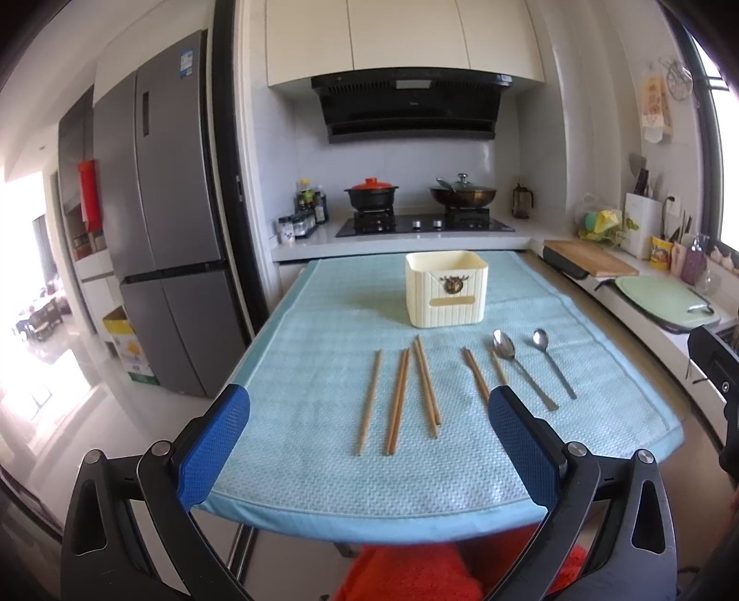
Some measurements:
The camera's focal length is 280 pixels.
Q: Measure how far pixel (148, 417) and the cream ribbed utensil holder at (446, 288) are from each other. Tell me briefly.
A: Just about 185.0 centimeters.
Q: what is distance of pixel (168, 166) to the camera
Tell me briefly.
A: Estimated at 86.2 centimeters.
Q: So how far away from us is the cream ribbed utensil holder at (446, 288) in this picture? Tell me briefly.
A: Approximately 54.3 centimeters.
Q: How far does the camera sit from the light blue towel at (296, 463)? Tell me briefly.
A: It's roughly 31.9 centimeters from the lens.
Q: Verify: pixel (352, 317) has smaller depth from the camera than pixel (502, 250).
A: yes
Q: What's the distance from my viewpoint to pixel (148, 417)? Tell me briefly.
A: Estimated at 129.4 centimeters.
Q: What's the depth of pixel (354, 85) in this frame? Tell me briefly.
A: Close to 97.1 centimeters.
Q: More than 50 centimeters between the camera and pixel (272, 198)?
A: yes
